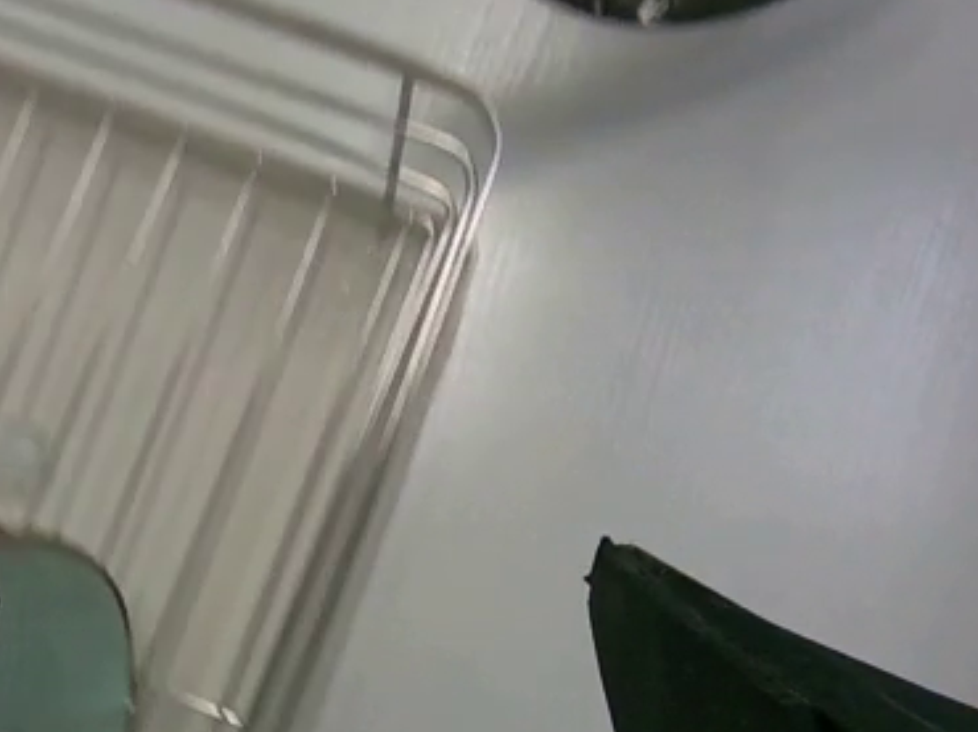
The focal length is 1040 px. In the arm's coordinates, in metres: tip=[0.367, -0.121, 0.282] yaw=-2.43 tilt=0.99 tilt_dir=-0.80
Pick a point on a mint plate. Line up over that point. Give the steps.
Mint plate: pixel (40, 717)
Going straight down, the gripper lands at: (387, 562)
Error right in the picture ≈ -0.104 m
Error up in the picture ≈ -0.047 m
Picture right, in the arm's axes = (cos(yaw), sin(yaw)) = (cos(-2.43), sin(-2.43)) = (-0.757, -0.653)
Picture up, in the arm's axes = (-sin(yaw), cos(yaw)) = (0.653, -0.757)
Move = error right * picture right + error up * picture up = -0.104 * (-0.757, -0.653) + (-0.047) * (0.653, -0.757) = (0.048, 0.103) m
Target = tip + move = (0.367, -0.121) + (0.048, 0.103) = (0.415, -0.018) m
Length of the move = sqrt(0.048^2 + 0.103^2) = 0.114 m
Already lined up (within 0.02 m)? 0.114 >= 0.02, so no
